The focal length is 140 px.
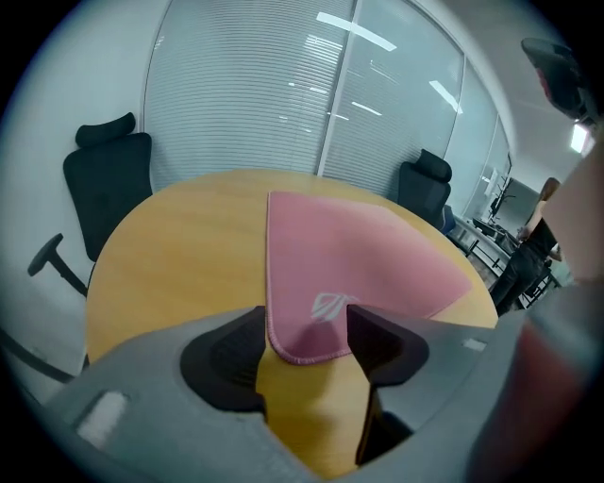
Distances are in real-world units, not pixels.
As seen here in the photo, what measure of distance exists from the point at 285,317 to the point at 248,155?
0.83 meters

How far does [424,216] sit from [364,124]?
0.84 meters

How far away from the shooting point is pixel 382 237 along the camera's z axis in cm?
29.2

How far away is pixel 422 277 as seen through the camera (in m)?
0.20

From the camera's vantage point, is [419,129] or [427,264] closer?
[427,264]

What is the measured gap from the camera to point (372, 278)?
0.18m

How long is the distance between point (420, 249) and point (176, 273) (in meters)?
0.45

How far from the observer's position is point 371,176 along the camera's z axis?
908 millimetres

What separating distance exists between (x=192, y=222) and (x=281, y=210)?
0.17 m

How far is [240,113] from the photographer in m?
0.55

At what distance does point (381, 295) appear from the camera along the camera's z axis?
0.518ft

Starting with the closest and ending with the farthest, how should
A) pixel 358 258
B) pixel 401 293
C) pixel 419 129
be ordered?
pixel 401 293
pixel 358 258
pixel 419 129

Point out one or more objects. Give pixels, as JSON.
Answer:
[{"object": "pale printed emblem", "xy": [331, 304]}]

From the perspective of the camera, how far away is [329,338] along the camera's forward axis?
10.8 centimetres

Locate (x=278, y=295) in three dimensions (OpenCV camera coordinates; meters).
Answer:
(-0.025, 0.057, 0.136)

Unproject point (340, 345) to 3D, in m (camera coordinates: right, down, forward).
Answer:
(0.031, 0.092, 0.103)

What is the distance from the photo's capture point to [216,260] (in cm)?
15.2

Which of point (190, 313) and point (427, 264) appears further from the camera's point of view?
point (427, 264)
